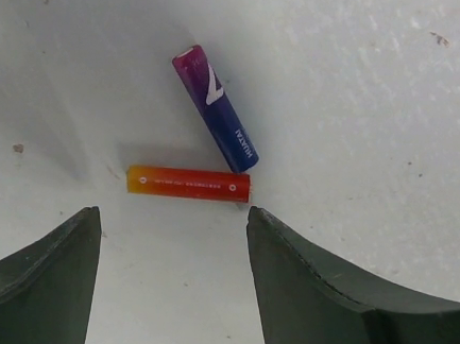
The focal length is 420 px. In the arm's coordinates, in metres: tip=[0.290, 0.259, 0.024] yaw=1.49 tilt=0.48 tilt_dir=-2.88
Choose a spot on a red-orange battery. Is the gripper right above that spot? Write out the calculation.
Red-orange battery: pixel (166, 182)
Going straight down, the gripper lands at: (178, 205)
Offset right in the picture ~ -0.004 m
Offset up in the picture ~ 0.013 m
Picture right, in the arm's axes = (cos(yaw), sin(yaw)) = (cos(1.49), sin(1.49)) = (0.081, 0.997)
Picture up, in the arm's axes = (-sin(yaw), cos(yaw)) = (-0.997, 0.081)
Move = offset right * picture right + offset up * picture up = -0.004 * (0.081, 0.997) + 0.013 * (-0.997, 0.081) = (-0.013, -0.003) m
New position = tip + move = (0.290, 0.259) + (-0.013, -0.003) = (0.277, 0.256) m
Distance to move = sqrt((-0.013)**2 + (-0.003)**2) = 0.013 m
Lined up (within 0.02 m)? 0.013 < 0.02, so yes
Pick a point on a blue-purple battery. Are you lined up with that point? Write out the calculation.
Blue-purple battery: pixel (204, 86)
Going straight down, the gripper lands at: (178, 205)
Offset right in the picture ~ 0.009 m
Offset up in the picture ~ 0.047 m
Picture right, in the arm's axes = (cos(yaw), sin(yaw)) = (cos(1.49), sin(1.49)) = (0.081, 0.997)
Picture up, in the arm's axes = (-sin(yaw), cos(yaw)) = (-0.997, 0.081)
Move = offset right * picture right + offset up * picture up = 0.009 * (0.081, 0.997) + 0.047 * (-0.997, 0.081) = (-0.046, 0.013) m
New position = tip + move = (0.290, 0.259) + (-0.046, 0.013) = (0.244, 0.272) m
Distance to move = sqrt((-0.046)**2 + 0.013**2) = 0.048 m
Lined up (within 0.02 m)? 0.048 >= 0.02, so no
